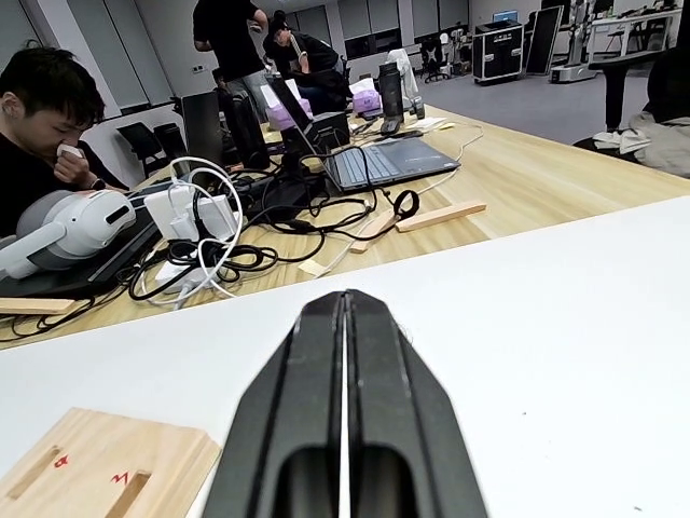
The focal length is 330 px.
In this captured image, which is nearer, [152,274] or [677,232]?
[677,232]

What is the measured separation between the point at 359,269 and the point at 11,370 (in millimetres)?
417

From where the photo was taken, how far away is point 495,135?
792 mm

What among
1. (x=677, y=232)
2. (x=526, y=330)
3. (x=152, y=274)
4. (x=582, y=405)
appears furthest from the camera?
(x=152, y=274)

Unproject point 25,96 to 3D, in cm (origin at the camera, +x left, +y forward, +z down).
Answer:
(78.7, 78.7, -44.7)

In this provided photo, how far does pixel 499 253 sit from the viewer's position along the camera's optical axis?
36.5cm

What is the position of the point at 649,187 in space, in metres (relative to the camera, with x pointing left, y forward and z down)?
(-0.402, 0.428, -0.120)

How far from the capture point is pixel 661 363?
22.0 cm

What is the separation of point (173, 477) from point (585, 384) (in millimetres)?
274

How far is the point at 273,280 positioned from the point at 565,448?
346mm

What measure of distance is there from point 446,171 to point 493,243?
0.313 metres

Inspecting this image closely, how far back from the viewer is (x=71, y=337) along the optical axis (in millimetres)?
399

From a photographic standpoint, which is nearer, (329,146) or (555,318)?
(555,318)

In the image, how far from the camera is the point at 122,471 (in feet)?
0.694

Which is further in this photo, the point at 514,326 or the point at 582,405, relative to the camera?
the point at 514,326

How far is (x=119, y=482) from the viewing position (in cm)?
20.4

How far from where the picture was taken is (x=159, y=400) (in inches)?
11.32

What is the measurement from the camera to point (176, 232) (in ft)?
1.652

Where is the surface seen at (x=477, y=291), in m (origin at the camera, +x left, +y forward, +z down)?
(-0.129, 0.319, 0.014)

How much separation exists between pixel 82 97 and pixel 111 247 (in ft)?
1.888

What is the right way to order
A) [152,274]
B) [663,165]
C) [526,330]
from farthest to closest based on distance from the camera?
[663,165] → [152,274] → [526,330]

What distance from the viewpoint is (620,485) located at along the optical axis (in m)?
0.169

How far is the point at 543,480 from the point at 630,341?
13.4 cm
